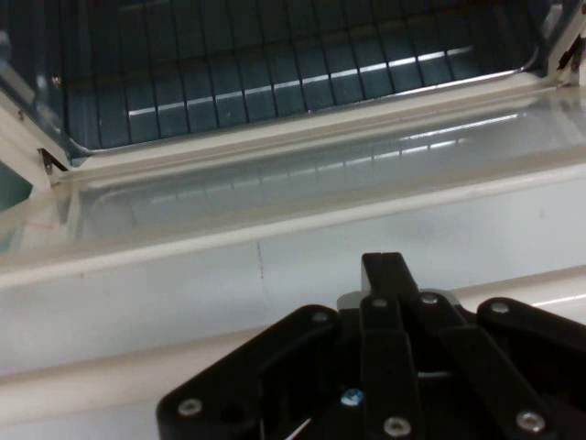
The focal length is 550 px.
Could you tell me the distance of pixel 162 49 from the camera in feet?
1.697

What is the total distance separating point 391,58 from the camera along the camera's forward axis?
49.9cm

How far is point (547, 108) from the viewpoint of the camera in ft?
1.515

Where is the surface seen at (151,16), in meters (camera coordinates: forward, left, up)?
(0.526, 0.134, 0.191)

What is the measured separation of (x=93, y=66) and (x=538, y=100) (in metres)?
0.387

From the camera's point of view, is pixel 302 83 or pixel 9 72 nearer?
pixel 9 72

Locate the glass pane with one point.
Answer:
(302, 183)

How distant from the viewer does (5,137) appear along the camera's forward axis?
1.272 ft

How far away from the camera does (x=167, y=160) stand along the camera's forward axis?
0.463m

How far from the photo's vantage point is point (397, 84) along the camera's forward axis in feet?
1.622

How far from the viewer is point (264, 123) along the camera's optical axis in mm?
466

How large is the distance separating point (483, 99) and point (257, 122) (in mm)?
190

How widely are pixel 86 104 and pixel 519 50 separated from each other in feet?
1.212

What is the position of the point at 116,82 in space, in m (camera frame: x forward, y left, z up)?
(0.505, 0.160, 0.124)

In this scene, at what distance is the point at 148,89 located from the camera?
506 millimetres

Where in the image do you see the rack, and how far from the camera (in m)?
(275, 82), 0.503 m

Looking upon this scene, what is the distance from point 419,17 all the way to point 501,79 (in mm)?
96
